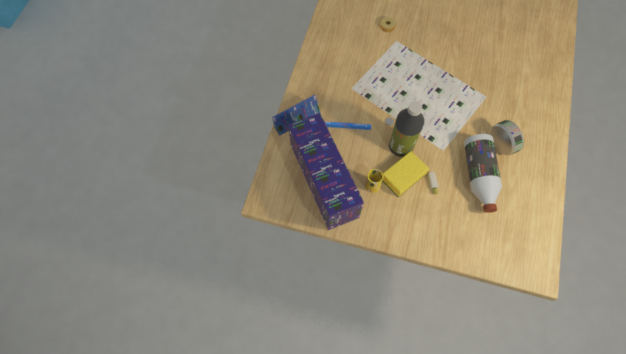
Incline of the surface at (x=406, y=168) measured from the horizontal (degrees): 0
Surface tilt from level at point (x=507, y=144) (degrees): 90
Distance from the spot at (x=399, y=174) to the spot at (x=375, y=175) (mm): 58
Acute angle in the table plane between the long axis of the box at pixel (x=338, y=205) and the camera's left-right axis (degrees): 67
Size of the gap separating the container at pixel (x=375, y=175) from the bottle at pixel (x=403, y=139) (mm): 86
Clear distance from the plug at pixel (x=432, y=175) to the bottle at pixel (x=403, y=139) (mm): 68
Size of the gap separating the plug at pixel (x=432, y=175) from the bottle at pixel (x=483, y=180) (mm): 74
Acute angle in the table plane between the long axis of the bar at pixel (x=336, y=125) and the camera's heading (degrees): 84
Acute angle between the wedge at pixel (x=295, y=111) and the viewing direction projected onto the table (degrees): 59
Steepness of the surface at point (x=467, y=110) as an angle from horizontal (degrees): 0
